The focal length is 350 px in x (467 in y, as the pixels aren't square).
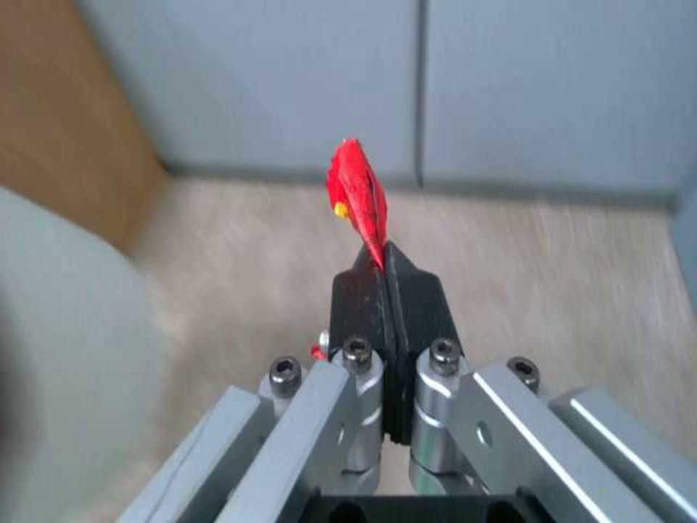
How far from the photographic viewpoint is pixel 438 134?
0.604 meters

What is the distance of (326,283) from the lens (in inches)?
24.53

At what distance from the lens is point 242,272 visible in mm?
662

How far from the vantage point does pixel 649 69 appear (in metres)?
0.466

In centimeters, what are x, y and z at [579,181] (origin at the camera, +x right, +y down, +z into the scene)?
(39.9, -10.2, 61.2)

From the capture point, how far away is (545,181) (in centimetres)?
63.1

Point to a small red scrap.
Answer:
[357,191]

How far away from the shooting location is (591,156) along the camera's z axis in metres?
0.574

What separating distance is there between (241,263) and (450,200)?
406 millimetres

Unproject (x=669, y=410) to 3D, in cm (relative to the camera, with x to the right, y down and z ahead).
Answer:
(41.2, 14.7, 45.3)

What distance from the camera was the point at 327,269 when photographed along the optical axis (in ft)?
2.079

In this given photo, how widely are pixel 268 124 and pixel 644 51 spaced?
1.886 feet

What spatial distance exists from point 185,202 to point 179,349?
0.908 feet

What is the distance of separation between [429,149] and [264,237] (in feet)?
1.101

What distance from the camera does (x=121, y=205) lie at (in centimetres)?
63.5

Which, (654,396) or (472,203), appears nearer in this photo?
(654,396)

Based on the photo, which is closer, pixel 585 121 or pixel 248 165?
pixel 585 121

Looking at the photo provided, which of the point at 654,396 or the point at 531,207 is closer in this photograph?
the point at 654,396
